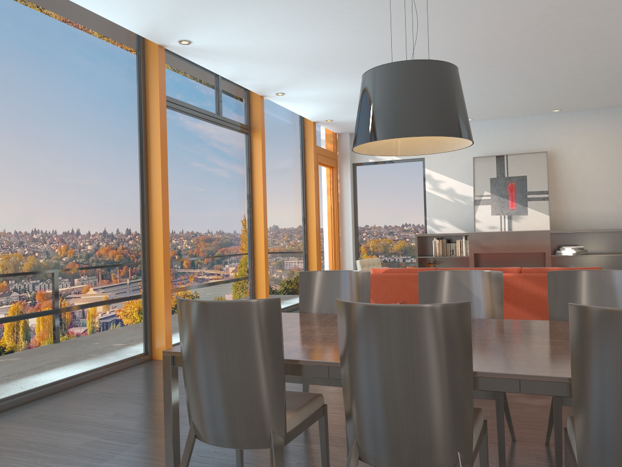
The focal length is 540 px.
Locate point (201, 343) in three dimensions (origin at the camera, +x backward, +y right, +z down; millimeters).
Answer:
(-2052, -418, 436)

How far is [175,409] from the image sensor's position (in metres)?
2.37

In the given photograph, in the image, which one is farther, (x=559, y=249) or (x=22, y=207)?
(x=559, y=249)

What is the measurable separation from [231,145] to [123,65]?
2058mm

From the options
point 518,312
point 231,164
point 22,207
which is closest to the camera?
point 22,207

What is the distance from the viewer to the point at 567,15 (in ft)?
16.2

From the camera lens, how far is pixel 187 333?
2.10 meters

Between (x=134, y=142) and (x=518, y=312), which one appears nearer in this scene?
(x=518, y=312)

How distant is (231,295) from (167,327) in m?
1.60

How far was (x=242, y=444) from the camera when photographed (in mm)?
2071

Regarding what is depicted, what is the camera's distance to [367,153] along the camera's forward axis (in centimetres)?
276

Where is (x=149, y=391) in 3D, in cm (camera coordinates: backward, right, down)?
(-427, -128, 129)

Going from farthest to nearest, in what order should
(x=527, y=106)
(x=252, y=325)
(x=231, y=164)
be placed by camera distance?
1. (x=527, y=106)
2. (x=231, y=164)
3. (x=252, y=325)

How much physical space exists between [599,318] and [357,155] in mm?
9034

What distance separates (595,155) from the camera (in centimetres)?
892

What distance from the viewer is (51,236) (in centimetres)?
435

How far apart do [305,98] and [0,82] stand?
14.3 ft

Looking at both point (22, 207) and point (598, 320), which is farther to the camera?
point (22, 207)

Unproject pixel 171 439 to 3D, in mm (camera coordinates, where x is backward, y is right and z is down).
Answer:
(-2350, -608, 920)

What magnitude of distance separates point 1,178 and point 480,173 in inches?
299

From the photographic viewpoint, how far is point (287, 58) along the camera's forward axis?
233 inches

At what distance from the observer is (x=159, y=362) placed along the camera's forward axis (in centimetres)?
528

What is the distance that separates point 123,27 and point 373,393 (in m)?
4.36
